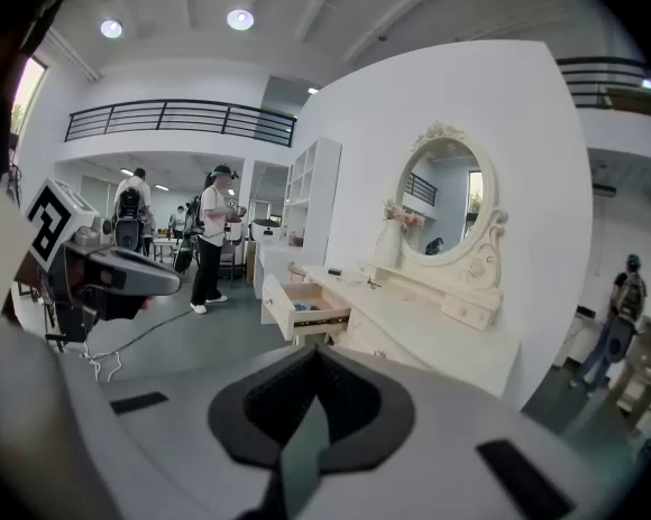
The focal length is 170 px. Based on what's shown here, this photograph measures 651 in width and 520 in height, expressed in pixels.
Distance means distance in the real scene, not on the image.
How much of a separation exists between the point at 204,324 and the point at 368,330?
1.64m

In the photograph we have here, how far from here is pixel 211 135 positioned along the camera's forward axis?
247.1 cm

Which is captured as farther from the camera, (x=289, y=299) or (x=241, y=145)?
(x=241, y=145)

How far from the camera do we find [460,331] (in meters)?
0.41

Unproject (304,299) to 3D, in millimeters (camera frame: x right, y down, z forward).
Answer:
(-106, 204, 846)

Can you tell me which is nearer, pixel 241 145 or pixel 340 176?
pixel 340 176

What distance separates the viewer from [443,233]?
695 mm

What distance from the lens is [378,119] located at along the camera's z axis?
1.05 metres

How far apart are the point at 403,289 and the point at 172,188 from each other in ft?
16.93

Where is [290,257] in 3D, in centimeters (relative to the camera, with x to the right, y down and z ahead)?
(-32.6, -2.6, 153.6)

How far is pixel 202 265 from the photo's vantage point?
162.8 cm

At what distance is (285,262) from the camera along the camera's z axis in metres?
1.53

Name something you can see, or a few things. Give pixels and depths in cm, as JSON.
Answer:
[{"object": "drawer", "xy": [305, 304], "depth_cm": 78.0}]

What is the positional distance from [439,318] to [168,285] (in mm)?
683

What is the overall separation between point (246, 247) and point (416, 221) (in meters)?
2.81

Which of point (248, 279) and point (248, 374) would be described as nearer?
point (248, 374)

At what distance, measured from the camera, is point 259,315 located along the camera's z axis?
174.8 cm

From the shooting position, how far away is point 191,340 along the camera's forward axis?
1.12 metres
